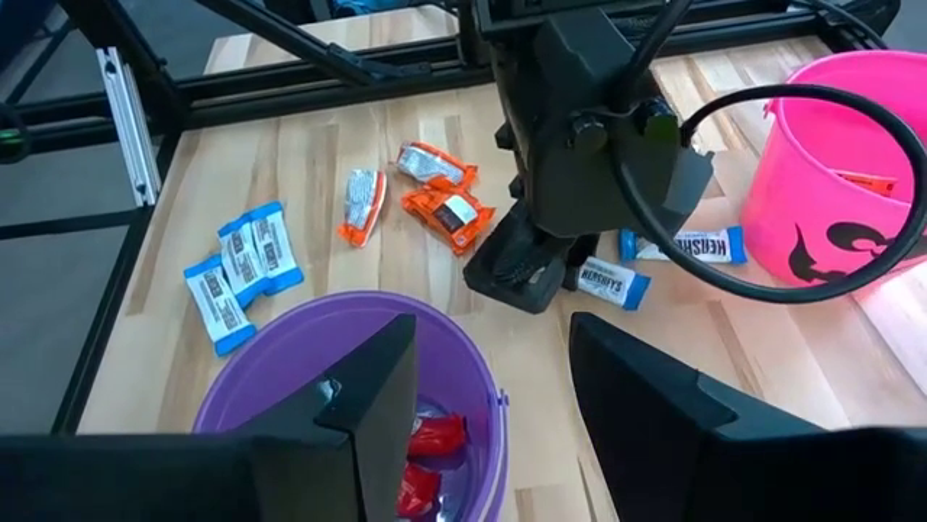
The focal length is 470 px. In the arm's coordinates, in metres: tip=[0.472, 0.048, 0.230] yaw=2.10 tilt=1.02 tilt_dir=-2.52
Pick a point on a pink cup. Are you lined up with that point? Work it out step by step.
Pink cup: pixel (819, 224)
Spot straight below the gripper: (531, 512)
Error right in the picture ≈ 0.197 m
Error up in the picture ≈ 0.148 m
Picture right, in the arm's axes = (cos(yaw), sin(yaw)) = (cos(2.10), sin(2.10)) = (-0.505, 0.863)
Picture up, in the arm's axes = (-sin(yaw), cos(yaw)) = (-0.863, -0.505)
Move = error right × picture right + error up × picture up = 0.197 × (-0.505, 0.863) + 0.148 × (-0.863, -0.505) = (-0.227, 0.095) m
Target = tip + move = (0.472, 0.048) + (-0.227, 0.095) = (0.245, 0.143) m
Length of the move = √((-0.227)² + 0.095²) = 0.246 m
Lined up (within 0.02 m)? 0.246 ≥ 0.02, so no
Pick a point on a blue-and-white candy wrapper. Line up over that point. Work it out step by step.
Blue-and-white candy wrapper: pixel (229, 331)
Spot straight below the gripper: (531, 512)
Error right in the picture ≈ -0.224 m
Error up in the picture ≈ 0.126 m
Picture right, in the arm's axes = (cos(yaw), sin(yaw)) = (cos(2.10), sin(2.10)) = (-0.505, 0.863)
Picture up, in the arm's axes = (-sin(yaw), cos(yaw)) = (-0.863, -0.505)
Move = error right × picture right + error up × picture up = -0.224 × (-0.505, 0.863) + 0.126 × (-0.863, -0.505) = (0.004, -0.257) m
Target = tip + move = (0.472, 0.048) + (0.004, -0.257) = (0.476, -0.209) m
Length of the move = √(0.004² + (-0.257)²) = 0.257 m
Lined up already (within 0.02 m)? 0.257 ≥ 0.02, so no
